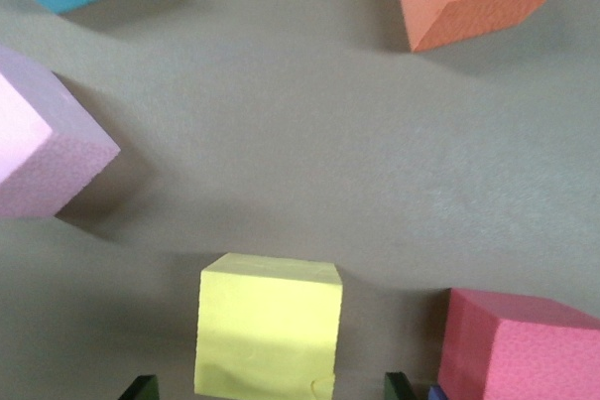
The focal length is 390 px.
Prompt: In the gripper's frame, what is the left/right and up/down move toward the small yellow matte foam cube at [268, 310], in cm?
Response: 0.2 cm to the left and 2.7 cm up

Prompt: Would moving the gripper 2.4 cm in its pointing direction leave it still before the small yellow matte foam cube at [268, 310]? Return a boolean.
Response: False

Prompt: Along the line the hand is pointing, how far ahead of the fingertips does the pink block at [43, 148] lie, in cm?
Response: 1.8 cm

